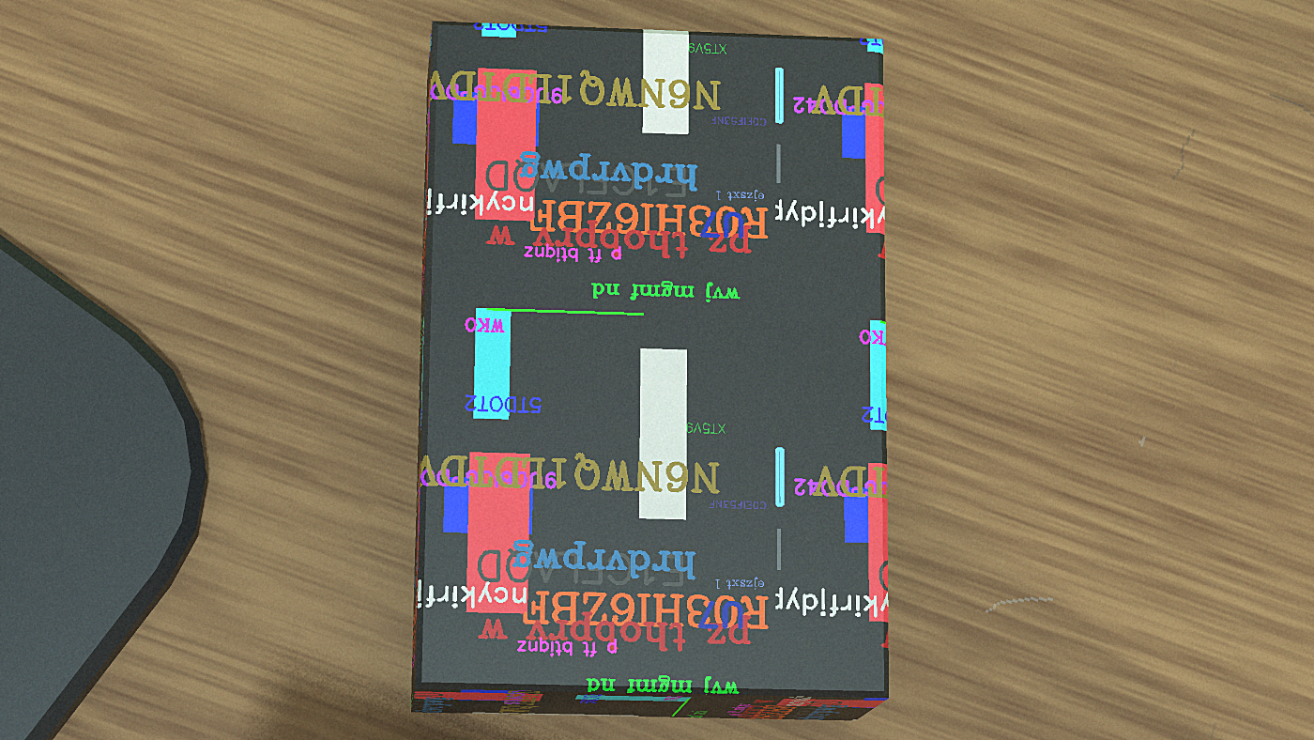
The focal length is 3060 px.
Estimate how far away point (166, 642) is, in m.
0.44
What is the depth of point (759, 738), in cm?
44.2
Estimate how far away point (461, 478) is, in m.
0.42
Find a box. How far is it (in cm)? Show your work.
Location: (651, 376)
Edge pixels: (649, 715), (662, 30)
Apparent size = sqrt((662 - 649)**2 + (715 - 30)**2) = 685 px
Real size ~ 9.7 cm
Depth = focal length * real size / apparent size = 3060 * 9.7 / 685 = 43.3 cm
